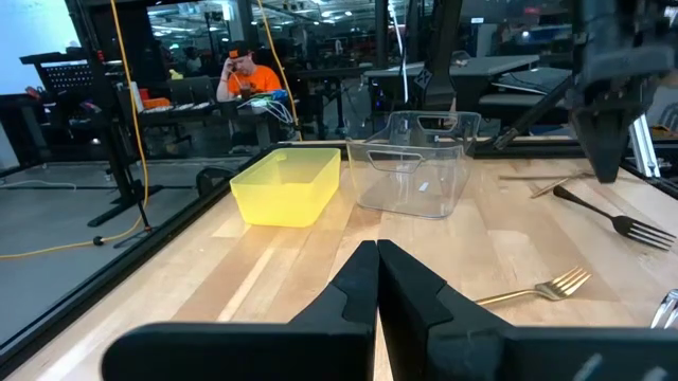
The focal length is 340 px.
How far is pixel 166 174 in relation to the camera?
3540mm

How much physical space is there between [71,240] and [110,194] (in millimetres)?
910

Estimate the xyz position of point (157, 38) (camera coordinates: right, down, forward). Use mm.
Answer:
(-1733, -1465, 3193)

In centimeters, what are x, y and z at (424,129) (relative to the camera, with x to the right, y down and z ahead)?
(15.2, -11.9, 63.2)

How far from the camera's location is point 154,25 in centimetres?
317.3

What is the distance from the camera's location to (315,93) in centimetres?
311.9

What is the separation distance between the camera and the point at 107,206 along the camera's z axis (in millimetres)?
2887

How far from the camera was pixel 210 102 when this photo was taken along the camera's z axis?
2274 millimetres

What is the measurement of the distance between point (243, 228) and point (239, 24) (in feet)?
10.295

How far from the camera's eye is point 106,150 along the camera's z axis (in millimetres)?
2616

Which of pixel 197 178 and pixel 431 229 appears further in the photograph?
pixel 197 178

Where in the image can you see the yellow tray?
(288, 185)

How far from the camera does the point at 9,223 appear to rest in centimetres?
272.0

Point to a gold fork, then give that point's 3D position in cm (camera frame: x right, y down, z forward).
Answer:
(540, 288), at (19.7, 9.3, 33.6)

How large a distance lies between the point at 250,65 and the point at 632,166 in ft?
8.023

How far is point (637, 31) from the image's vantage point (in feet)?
0.999

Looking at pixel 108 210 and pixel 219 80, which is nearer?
pixel 219 80

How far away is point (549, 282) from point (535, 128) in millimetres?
662

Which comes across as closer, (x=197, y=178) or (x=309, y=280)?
(x=309, y=280)
